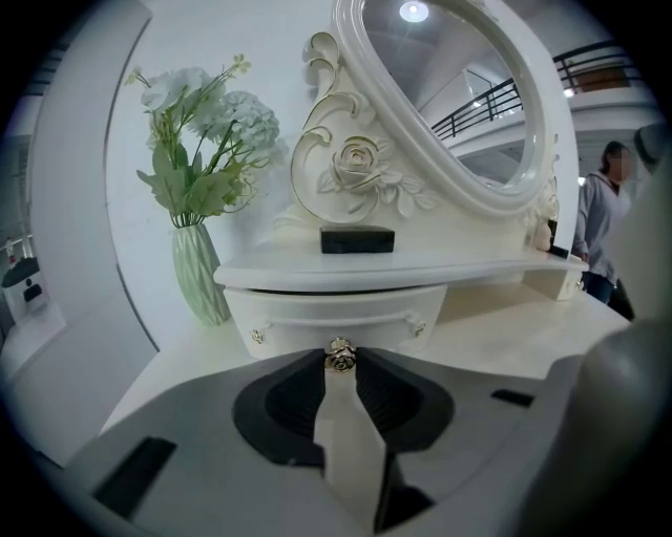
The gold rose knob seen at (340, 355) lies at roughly 3.9 inches from the camera.
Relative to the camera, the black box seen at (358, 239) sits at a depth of 4.9 inches.
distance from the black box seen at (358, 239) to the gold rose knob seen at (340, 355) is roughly 3.4 inches
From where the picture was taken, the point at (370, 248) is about 5.0 inches away.
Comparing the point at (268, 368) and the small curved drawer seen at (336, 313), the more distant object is the small curved drawer seen at (336, 313).
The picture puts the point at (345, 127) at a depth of 6.4 inches.
